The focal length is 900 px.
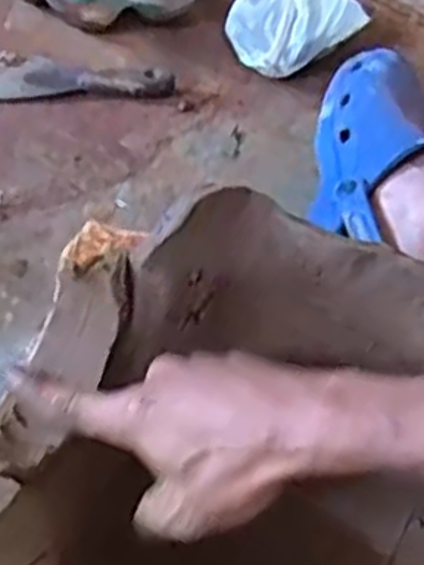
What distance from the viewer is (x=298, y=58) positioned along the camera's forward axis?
850mm

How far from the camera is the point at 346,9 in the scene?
857 millimetres

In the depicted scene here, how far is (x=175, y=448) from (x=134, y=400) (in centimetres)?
3.3

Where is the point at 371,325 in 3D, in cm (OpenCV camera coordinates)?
(9.0, 2.4, 51.1)

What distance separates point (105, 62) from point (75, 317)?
17.30 inches

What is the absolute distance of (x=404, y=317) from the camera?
50.6 cm

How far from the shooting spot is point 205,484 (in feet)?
1.39

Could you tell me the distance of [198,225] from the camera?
1.600ft

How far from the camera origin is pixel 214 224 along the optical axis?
500 mm

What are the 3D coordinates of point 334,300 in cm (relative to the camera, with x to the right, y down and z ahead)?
(6.9, 1.0, 50.7)

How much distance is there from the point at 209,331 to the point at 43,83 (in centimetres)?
39.7

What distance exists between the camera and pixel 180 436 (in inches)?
17.23

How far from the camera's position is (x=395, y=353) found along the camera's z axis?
51.7 centimetres

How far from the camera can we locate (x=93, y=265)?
49.3 centimetres

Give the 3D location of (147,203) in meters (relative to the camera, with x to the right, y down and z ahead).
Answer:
(-0.054, -0.066, 0.747)

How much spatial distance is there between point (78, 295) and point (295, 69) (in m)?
0.44

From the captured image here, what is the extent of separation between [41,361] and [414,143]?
0.31 metres
